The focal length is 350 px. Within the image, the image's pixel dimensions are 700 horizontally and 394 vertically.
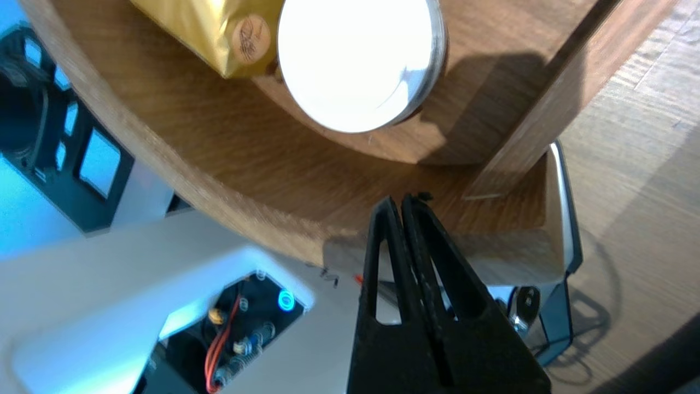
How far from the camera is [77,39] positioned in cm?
17.2

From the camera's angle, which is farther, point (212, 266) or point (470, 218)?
point (212, 266)

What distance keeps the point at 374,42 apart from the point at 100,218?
0.363m

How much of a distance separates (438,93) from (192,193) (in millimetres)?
133

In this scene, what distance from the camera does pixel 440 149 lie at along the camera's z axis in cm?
18.9

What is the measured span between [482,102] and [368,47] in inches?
2.44

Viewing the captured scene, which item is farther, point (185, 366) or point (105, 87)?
point (185, 366)

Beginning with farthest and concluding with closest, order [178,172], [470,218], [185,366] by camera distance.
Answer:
[185,366] > [178,172] > [470,218]

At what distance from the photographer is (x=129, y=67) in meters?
0.185

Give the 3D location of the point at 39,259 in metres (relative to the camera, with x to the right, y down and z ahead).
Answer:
(-0.145, 0.028, 0.162)

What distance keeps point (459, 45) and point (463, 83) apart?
0.059 feet

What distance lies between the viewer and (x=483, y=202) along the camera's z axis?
5.16 inches

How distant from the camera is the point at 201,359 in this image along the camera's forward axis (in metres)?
0.312

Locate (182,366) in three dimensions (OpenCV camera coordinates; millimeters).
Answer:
(-146, 145, 303)

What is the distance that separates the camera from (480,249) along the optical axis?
119 mm

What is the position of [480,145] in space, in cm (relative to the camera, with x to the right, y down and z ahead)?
(6.5, -2.7, 17.8)

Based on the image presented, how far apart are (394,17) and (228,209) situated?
4.46 inches

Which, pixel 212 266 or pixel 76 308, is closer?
pixel 76 308

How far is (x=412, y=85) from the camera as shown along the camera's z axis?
0.152 m

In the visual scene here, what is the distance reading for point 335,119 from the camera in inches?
6.70

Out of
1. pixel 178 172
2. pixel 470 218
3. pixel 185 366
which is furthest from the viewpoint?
pixel 185 366

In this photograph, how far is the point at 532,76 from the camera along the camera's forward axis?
0.158m

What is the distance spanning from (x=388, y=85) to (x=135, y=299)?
0.158 metres
